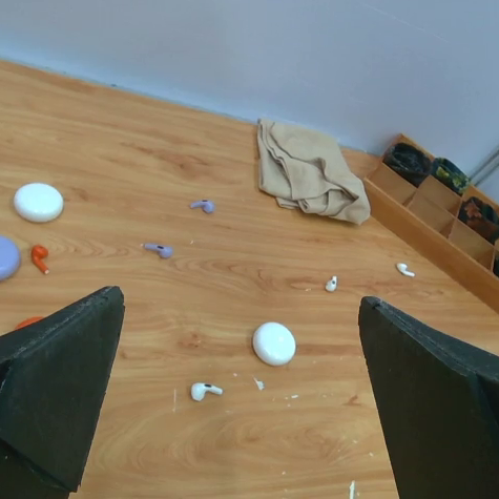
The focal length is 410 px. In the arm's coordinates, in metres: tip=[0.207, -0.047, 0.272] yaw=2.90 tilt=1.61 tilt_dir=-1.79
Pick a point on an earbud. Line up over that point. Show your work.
Earbud: at (38, 252)
Going straight down, the gripper lands at: (117, 473)
Gap right in the picture ≈ -0.125 m
Gap up in the picture ≈ 0.186 m
Picture right, in the arm's axes = (cos(yaw), sin(yaw)) = (cos(2.90), sin(2.90)) = (-0.971, 0.239)
Picture up, in the arm's axes = (-sin(yaw), cos(yaw)) = (-0.239, -0.971)
Move = gap right · picture right + gap up · picture up = -0.125 · (-0.971, 0.239) + 0.186 · (-0.239, -0.971) = (0.077, -0.210) m
New position = tip + move = (0.207, -0.047) + (0.077, -0.210) = (0.284, -0.257) m
Length of the move = √(0.077² + (-0.210)²) = 0.224 m
Already lined up (within 0.02 m)? 0.224 ≥ 0.02, so no
